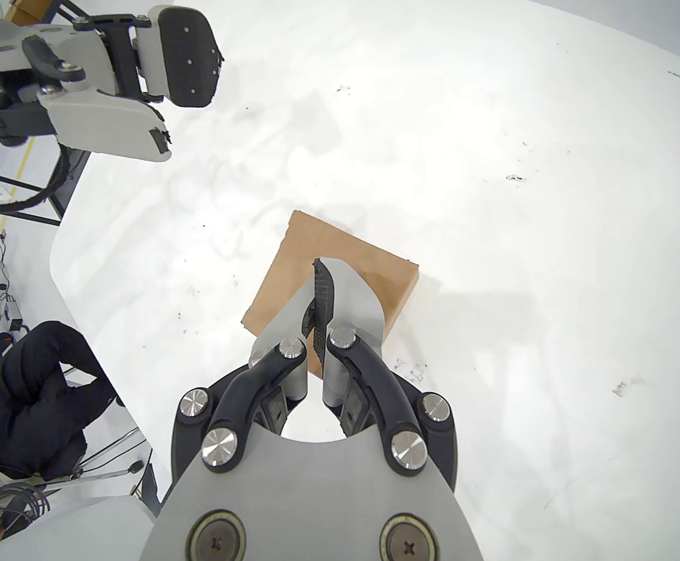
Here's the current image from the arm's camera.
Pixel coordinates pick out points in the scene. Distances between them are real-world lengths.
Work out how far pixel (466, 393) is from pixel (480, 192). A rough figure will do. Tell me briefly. Approximately 15 centimetres.
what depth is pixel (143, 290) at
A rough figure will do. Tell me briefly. The camera is 34 centimetres from pixel (143, 290).
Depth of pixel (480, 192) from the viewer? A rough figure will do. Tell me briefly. About 19 centimetres.
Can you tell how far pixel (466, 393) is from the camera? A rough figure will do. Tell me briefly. It's about 18 centimetres away.
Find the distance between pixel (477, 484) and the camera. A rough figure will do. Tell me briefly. 17 centimetres from the camera.
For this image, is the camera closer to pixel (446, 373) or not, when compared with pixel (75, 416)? yes
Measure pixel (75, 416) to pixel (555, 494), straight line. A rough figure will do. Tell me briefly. Around 119 centimetres, point to point.
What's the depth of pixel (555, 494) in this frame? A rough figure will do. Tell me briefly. That's 15 centimetres.
